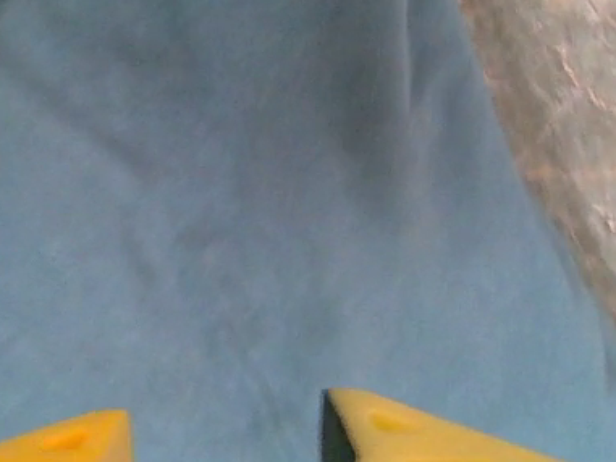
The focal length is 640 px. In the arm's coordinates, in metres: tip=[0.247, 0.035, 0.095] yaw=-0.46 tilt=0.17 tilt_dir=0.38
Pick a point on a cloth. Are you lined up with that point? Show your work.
Cloth: pixel (189, 180)
Where the gripper would land: (193, 226)
Gap right in the image ≈ 0.000 m
Gap up in the image ≈ 0.013 m
Image right, in the arm's axes = (cos(yaw), sin(yaw)) = (cos(-0.46), sin(-0.46)) = (0.896, -0.444)
Image up, in the arm's axes = (-sin(yaw), cos(yaw)) = (0.444, 0.896)
Move = gap right · image right + gap up · image up = 0.000 · (0.896, -0.444) + 0.013 · (0.444, 0.896) = (0.006, 0.012) m
New position = tip + move = (0.247, 0.035) + (0.006, 0.012) = (0.253, 0.047) m
Length of the move = √(0.006² + 0.012²) = 0.013 m
Lined up (within 0.02 m)? 0.013 < 0.02, so yes
